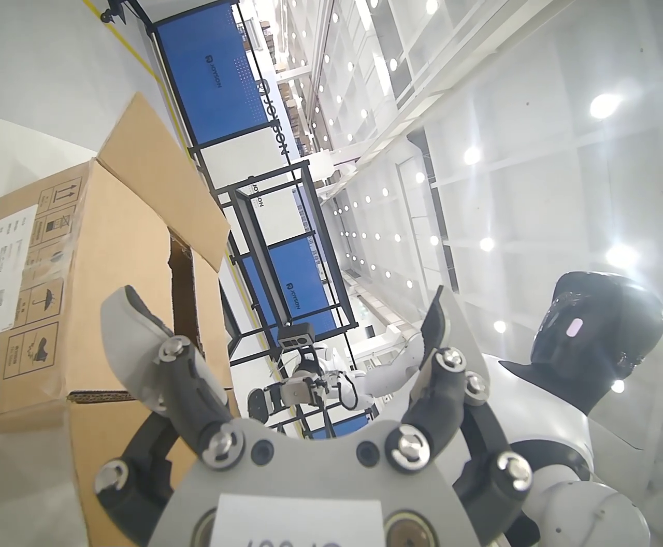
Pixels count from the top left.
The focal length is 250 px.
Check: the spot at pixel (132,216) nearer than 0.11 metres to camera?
No
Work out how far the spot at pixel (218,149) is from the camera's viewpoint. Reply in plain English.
Seen from the camera, the spot at pixel (218,149) lies at a depth of 2.818 metres.
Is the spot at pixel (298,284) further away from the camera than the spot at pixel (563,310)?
Yes
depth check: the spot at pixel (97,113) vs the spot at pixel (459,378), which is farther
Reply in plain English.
Between the spot at pixel (97,113) and the spot at pixel (459,378), the one lying at greater depth is the spot at pixel (97,113).
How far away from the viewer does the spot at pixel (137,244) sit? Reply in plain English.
The spot at pixel (137,244) lies at roughly 0.238 metres from the camera.
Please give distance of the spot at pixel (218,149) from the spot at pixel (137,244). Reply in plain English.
In the real scene, the spot at pixel (218,149) and the spot at pixel (137,244) are separated by 3.110 metres, point to point.
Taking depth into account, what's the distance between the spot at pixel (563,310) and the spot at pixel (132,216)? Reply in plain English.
Measured point to point, the spot at pixel (563,310) and the spot at pixel (132,216) are 0.720 metres apart.
